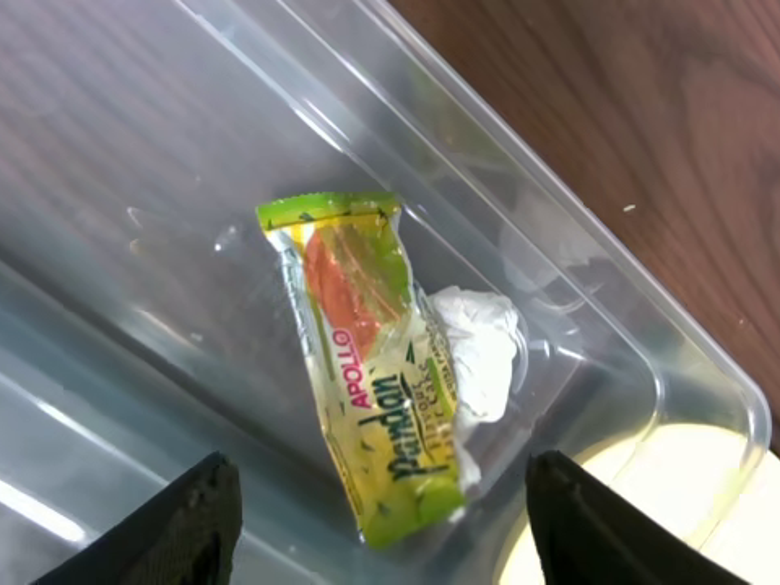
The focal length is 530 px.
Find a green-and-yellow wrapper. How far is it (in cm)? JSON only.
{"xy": [368, 366], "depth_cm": 20.0}
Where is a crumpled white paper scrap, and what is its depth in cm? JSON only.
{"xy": [481, 351], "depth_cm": 21.0}
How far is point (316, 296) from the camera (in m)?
0.197
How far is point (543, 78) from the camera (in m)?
0.238
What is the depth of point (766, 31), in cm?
26.3
